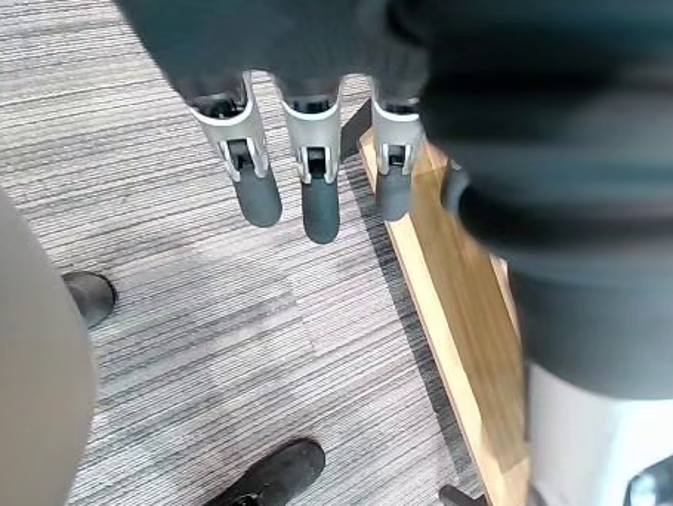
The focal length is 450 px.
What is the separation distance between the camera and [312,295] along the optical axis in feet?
1.931

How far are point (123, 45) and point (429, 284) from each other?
44.7 centimetres

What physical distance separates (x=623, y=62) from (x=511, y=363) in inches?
23.03

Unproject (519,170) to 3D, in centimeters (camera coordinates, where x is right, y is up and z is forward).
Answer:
(2.0, 0.9, 4.7)

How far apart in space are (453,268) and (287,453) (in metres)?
0.306

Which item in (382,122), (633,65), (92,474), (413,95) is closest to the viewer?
(633,65)

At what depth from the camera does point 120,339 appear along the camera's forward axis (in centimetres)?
50.1

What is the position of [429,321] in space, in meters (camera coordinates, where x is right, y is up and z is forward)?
(0.116, -0.085, 0.542)

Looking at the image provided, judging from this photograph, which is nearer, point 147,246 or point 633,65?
point 633,65

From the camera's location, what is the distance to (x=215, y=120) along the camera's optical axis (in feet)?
0.371

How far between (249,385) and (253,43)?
52.6cm

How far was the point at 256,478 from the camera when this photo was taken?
517 mm

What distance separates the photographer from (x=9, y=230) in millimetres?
166

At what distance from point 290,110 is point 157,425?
0.477 metres

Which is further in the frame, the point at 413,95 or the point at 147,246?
the point at 147,246

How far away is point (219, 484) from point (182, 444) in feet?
0.220

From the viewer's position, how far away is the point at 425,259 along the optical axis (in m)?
0.539

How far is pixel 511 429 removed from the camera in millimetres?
557

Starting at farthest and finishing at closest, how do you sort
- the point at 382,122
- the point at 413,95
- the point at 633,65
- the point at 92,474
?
the point at 92,474, the point at 382,122, the point at 413,95, the point at 633,65

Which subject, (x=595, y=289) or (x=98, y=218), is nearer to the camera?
(x=595, y=289)

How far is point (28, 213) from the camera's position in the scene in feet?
1.597

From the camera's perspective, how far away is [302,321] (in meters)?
0.579

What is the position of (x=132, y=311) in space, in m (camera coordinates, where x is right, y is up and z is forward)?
(-0.228, -0.066, 0.509)
